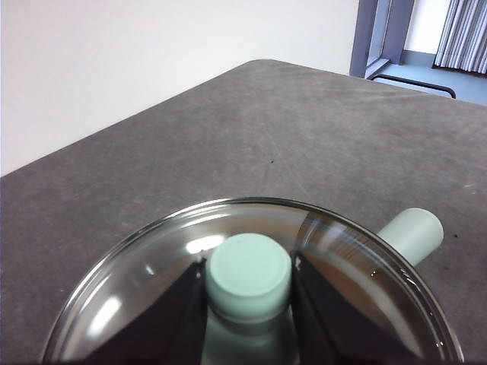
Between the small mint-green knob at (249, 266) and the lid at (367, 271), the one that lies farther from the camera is the lid.
